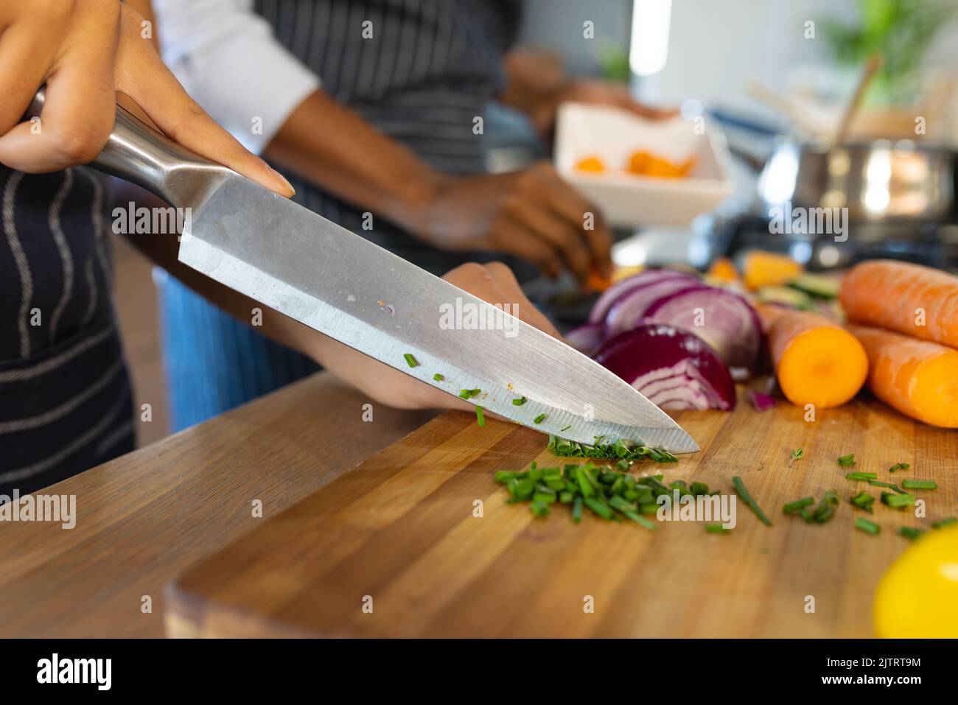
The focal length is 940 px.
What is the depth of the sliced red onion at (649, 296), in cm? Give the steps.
Edge pixels: (602, 328), (693, 276)
Actual size ≈ 5.2 cm
Apparent size = √((693 - 602)² + (328 - 276)²) = 105 px
Distance = focal length · actual size / apparent size = 940 · 5.2 / 105 = 46.6 cm
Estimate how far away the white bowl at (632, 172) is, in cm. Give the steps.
Edge pixels: (554, 158), (733, 178)
Actual size ≈ 15.7 cm
Apparent size = √((733 - 554)² + (178 - 158)²) = 180 px
Distance = focal length · actual size / apparent size = 940 · 15.7 / 180 = 82.0 cm
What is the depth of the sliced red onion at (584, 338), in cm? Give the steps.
Edge pixels: (565, 334), (596, 352)
Actual size ≈ 1.8 cm
Apparent size = √((596 - 565)² + (352 - 334)²) = 36 px
Distance = focal length · actual size / apparent size = 940 · 1.8 / 36 = 47.0 cm
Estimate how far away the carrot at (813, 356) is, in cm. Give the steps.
Edge pixels: (769, 356), (867, 356)
Actual size ≈ 4.3 cm
Apparent size = 867 - 769 = 98 px
Distance = focal length · actual size / apparent size = 940 · 4.3 / 98 = 41.2 cm
